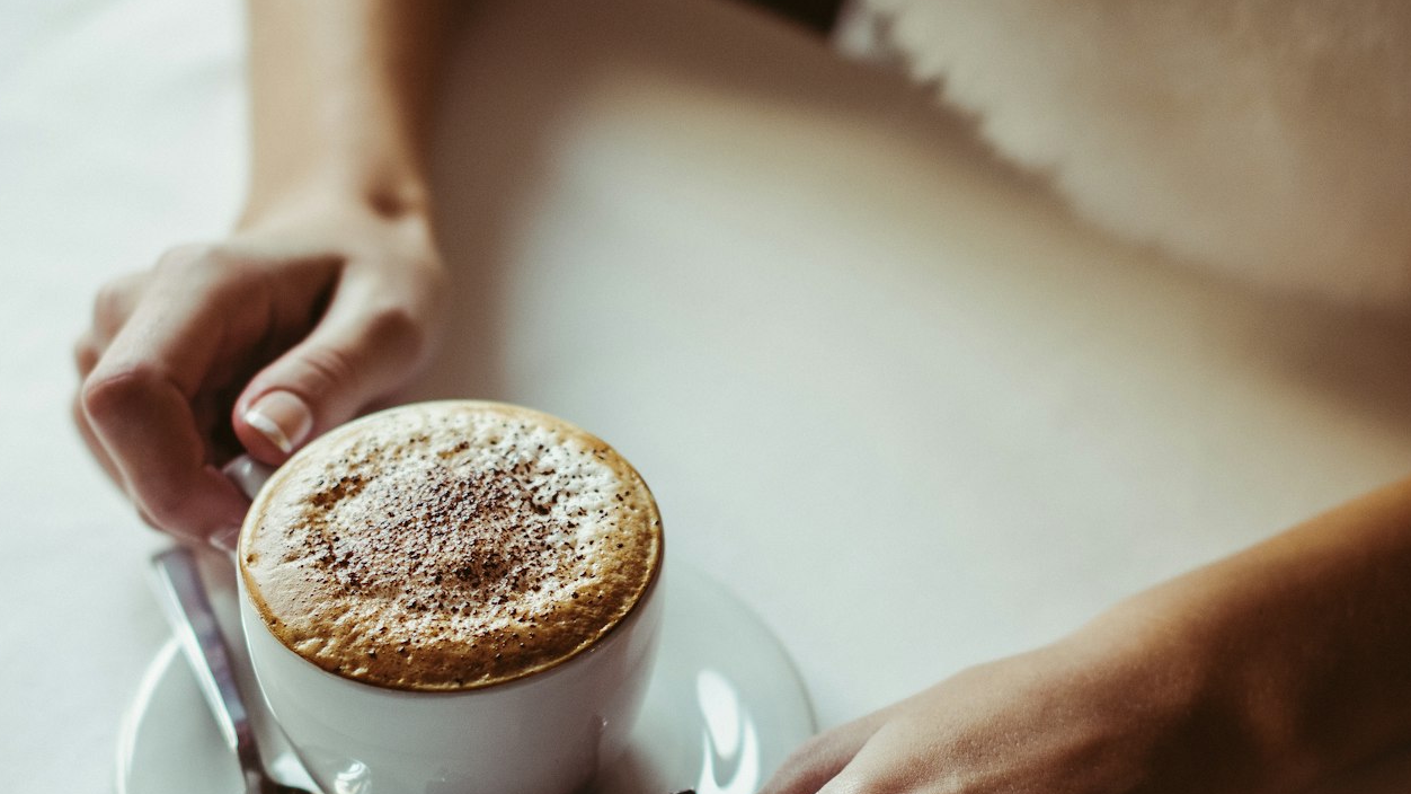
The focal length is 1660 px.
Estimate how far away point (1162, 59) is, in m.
0.463
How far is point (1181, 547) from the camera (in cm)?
44.4
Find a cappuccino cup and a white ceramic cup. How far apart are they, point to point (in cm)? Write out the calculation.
Cappuccino cup: pixel (451, 614), depth ≈ 33.2 cm
White ceramic cup: pixel (458, 733), depth ≈ 32.7 cm
Gap in the image plane ≈ 2.3 cm
Depth gap = 33.2 − 32.7 = 0.5 cm
Distance = √(gap in the image plane² + depth gap²) = √(2.3² + 0.5²) = 2.4 cm
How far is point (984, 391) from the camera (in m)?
0.485
